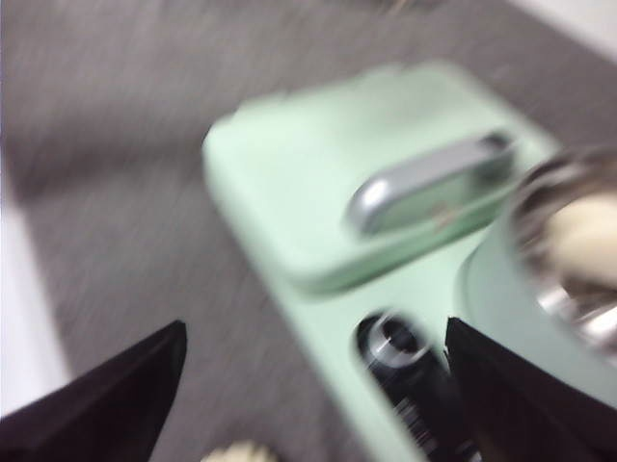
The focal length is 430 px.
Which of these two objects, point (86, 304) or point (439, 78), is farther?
point (439, 78)

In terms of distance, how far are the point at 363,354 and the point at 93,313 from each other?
0.675 feet

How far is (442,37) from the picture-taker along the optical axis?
60.8 cm

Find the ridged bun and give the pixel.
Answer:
[235, 452]

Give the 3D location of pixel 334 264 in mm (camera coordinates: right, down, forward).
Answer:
(11, 22, 270)

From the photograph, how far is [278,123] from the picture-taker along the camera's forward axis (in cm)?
34.2

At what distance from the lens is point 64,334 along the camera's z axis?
0.315m

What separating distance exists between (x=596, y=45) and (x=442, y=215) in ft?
1.718

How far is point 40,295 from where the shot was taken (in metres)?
0.331

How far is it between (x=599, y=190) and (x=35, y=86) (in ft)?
1.779

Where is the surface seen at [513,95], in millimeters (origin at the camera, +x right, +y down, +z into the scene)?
(242, -165, 537)

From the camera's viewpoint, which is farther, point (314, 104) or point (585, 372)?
point (314, 104)

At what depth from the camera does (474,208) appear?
1.024ft

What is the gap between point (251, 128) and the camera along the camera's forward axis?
0.337 metres

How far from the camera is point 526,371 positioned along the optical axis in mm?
90

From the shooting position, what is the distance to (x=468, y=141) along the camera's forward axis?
29.2 centimetres

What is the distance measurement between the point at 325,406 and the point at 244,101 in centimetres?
33.7

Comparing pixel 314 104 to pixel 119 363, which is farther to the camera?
pixel 314 104
